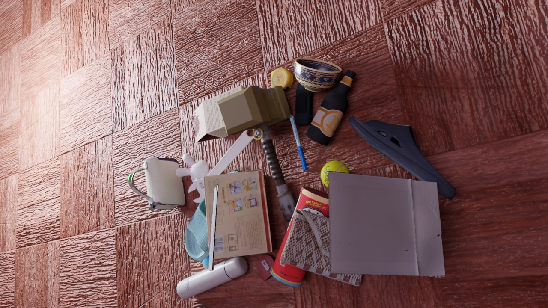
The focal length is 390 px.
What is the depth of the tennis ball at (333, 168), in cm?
89.3
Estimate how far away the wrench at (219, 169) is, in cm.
109.0
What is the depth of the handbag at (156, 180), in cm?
113.6
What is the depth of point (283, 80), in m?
1.015
